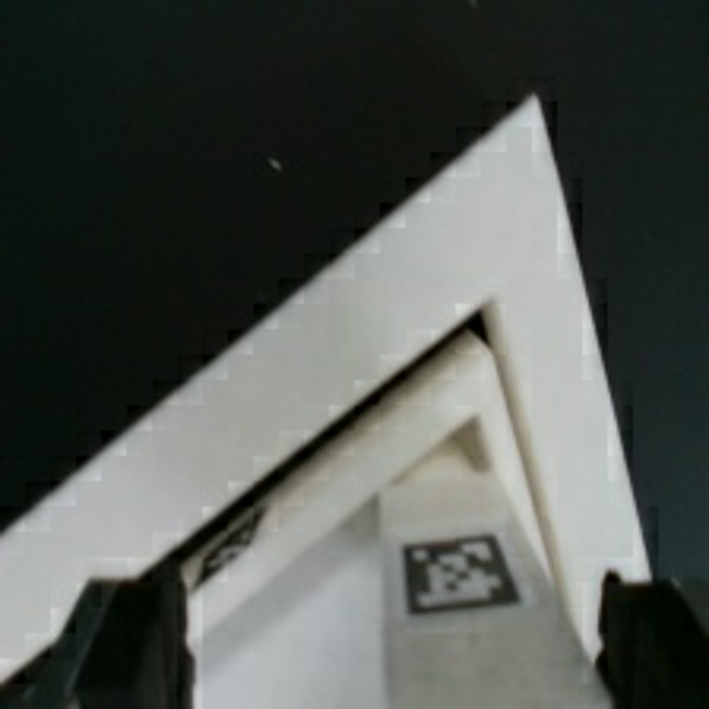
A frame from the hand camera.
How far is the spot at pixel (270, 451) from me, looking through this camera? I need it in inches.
Approx. 5.0 inches
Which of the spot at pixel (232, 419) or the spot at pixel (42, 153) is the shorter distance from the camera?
The spot at pixel (232, 419)
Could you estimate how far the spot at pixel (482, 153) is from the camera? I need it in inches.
Approx. 4.7 inches
